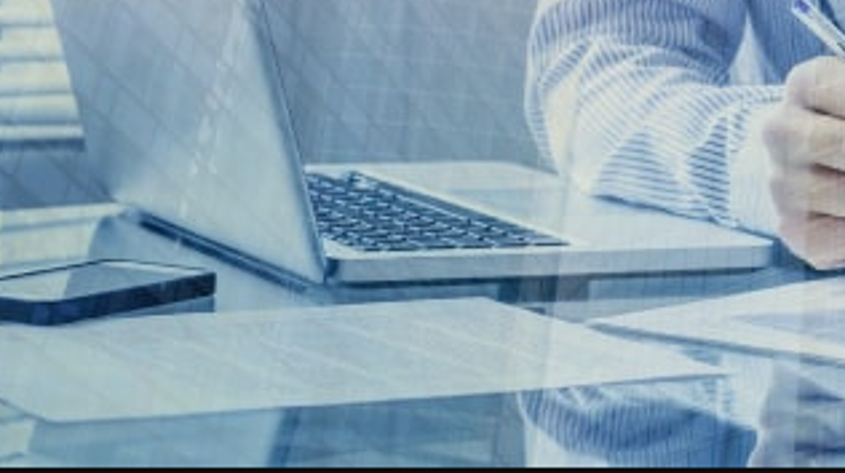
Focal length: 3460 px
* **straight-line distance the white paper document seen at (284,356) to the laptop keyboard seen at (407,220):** 0.8 ft
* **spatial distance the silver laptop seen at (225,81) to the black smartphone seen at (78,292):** 0.4 ft
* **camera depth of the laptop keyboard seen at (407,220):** 5.4 ft
